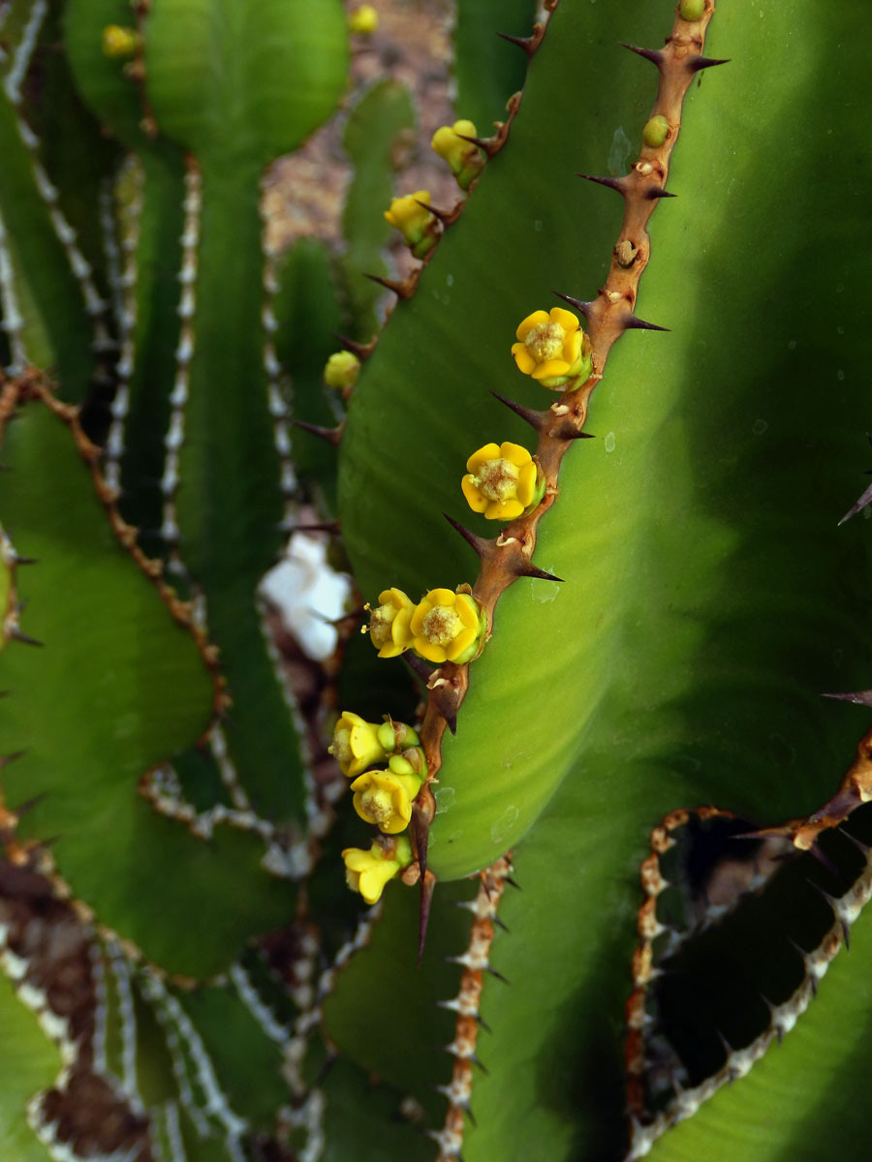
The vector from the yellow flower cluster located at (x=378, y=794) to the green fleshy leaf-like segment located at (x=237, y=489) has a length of 207mm.
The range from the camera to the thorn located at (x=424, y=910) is 211mm.
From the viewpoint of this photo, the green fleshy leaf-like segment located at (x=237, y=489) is 385mm away.
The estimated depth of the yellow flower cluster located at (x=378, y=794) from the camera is 189mm.
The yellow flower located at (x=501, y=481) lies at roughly 186mm from the camera.
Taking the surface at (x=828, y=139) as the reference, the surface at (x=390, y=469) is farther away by 37mm.
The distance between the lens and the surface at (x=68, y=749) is 319mm.
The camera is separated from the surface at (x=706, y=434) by 222mm.
